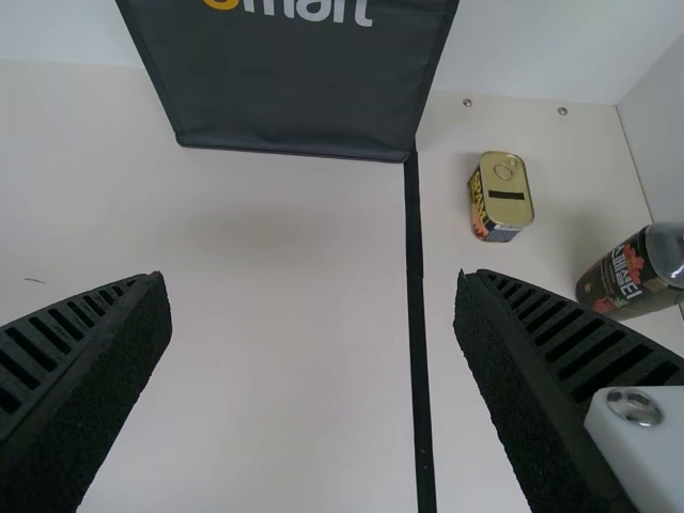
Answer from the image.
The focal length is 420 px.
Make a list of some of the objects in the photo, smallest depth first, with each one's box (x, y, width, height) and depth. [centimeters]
1. dark brown bottle: [576, 223, 108, 97], 37.9 cm
2. black fabric bin: [118, 0, 340, 162], 43.1 cm
3. rectangular spam can: [468, 152, 66, 90], 46.8 cm

